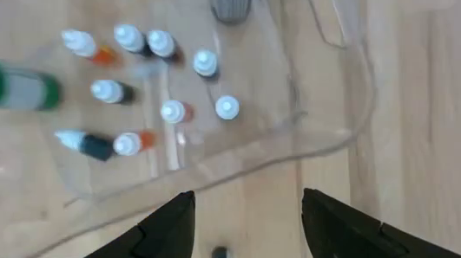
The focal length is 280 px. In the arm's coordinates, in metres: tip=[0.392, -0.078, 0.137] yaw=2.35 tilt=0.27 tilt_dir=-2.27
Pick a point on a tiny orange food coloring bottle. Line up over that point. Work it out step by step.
Tiny orange food coloring bottle: pixel (80, 41)
Where the gripper would land: (236, 158)
Offset right in the image ≈ -0.116 m
Offset up in the image ≈ 0.091 m
Image right, in the arm's axes = (cos(yaw), sin(yaw)) = (cos(2.35), sin(2.35)) = (-0.703, 0.711)
Image up, in the arm's axes = (-sin(yaw), cos(yaw)) = (-0.711, -0.703)
Move = offset right · image right + offset up · image up = -0.116 · (-0.703, 0.711) + 0.091 · (-0.711, -0.703) = (0.017, -0.146) m
New position = tip + move = (0.392, -0.078) + (0.017, -0.146) = (0.409, -0.224) m
Distance to move = √(0.017² + (-0.146)²) = 0.147 m
Already lined up (within 0.02 m)? 0.147 ≥ 0.02, so no
